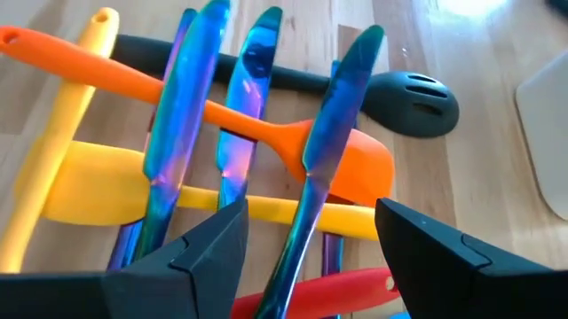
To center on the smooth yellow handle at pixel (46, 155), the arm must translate left.
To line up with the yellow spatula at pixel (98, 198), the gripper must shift left.
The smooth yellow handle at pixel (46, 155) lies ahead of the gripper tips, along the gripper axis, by 25 mm.
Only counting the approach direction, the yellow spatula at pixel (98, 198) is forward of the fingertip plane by 19 mm.
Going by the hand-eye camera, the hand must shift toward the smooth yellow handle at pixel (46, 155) up.
